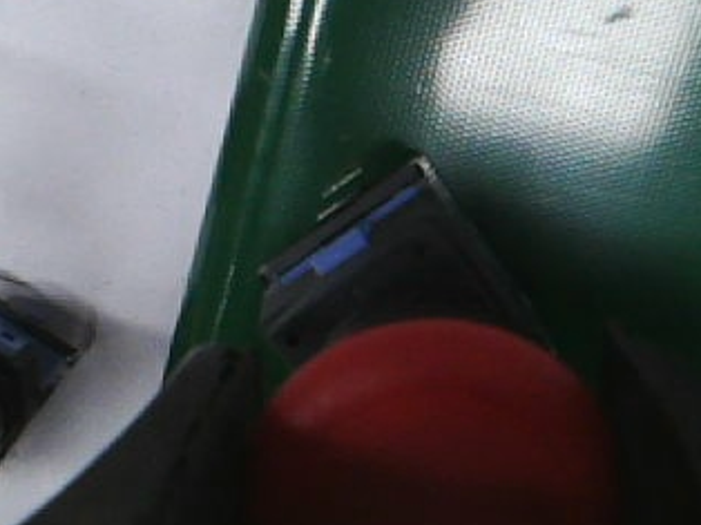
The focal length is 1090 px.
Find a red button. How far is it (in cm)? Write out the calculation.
Location: (431, 510)
Edge pixels: (253, 504), (612, 504)
Apparent size = 612 - 253 = 359 px
Real size ≈ 3.7 cm
Distance from the camera = focal length × real size / apparent size = 1090 × 3.7 / 359 = 11.2 cm
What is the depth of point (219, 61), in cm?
24.6
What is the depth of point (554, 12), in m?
0.176
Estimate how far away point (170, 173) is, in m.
0.249
